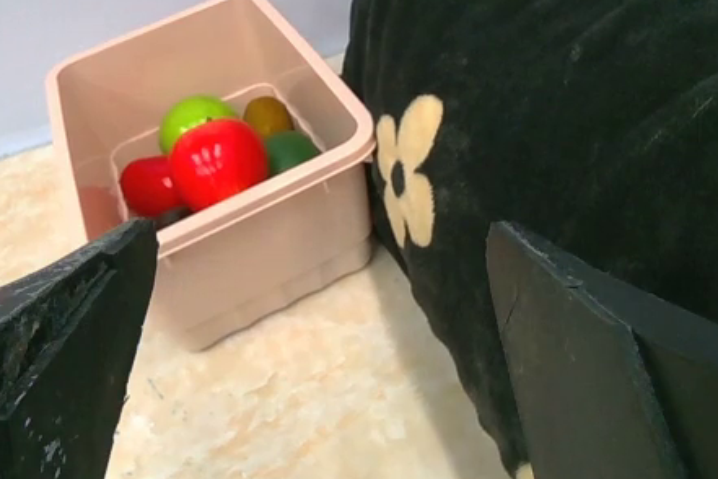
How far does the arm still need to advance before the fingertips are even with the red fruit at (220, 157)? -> 22.8 cm
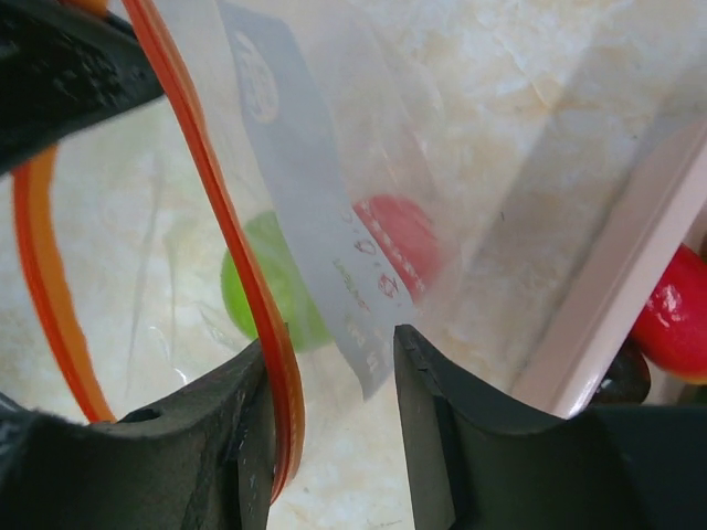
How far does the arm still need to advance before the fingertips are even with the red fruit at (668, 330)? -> 5.8 cm
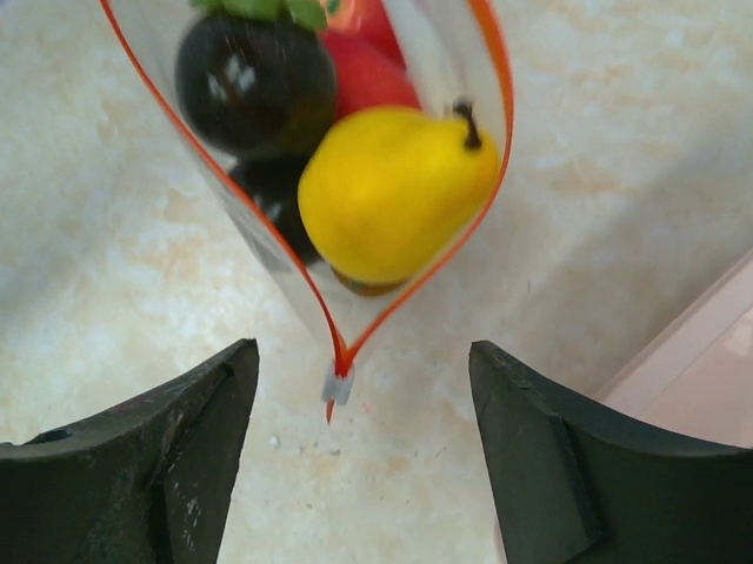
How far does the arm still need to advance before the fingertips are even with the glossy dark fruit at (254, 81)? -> 7.5 cm
